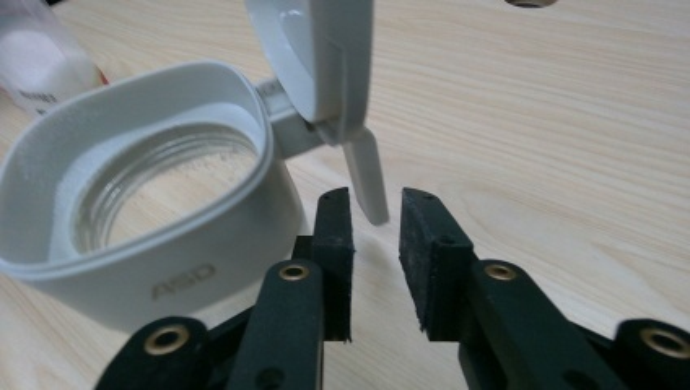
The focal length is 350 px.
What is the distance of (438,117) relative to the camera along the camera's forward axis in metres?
0.245

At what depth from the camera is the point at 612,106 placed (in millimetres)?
233

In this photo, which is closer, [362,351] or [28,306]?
[362,351]

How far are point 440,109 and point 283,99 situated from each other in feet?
0.560

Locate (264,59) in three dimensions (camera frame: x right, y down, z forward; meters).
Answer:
(-0.072, -0.124, 0.318)

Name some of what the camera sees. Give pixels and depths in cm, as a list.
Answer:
- white collar (147,244): 8.2 cm

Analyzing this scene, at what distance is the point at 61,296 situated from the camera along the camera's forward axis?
8.4cm

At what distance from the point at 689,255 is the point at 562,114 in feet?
0.355

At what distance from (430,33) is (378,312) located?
25.7 cm

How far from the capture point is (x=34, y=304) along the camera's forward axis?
190 mm

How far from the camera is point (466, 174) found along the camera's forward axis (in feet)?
0.694

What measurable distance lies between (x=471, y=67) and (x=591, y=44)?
0.099 meters

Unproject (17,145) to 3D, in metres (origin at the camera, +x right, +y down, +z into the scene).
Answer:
(-0.096, -0.015, 0.103)

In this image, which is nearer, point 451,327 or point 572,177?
point 451,327

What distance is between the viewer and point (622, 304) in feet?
0.514

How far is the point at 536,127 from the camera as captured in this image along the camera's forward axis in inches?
9.02

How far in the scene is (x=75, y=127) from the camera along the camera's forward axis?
11.7 centimetres

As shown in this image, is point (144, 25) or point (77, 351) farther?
point (144, 25)
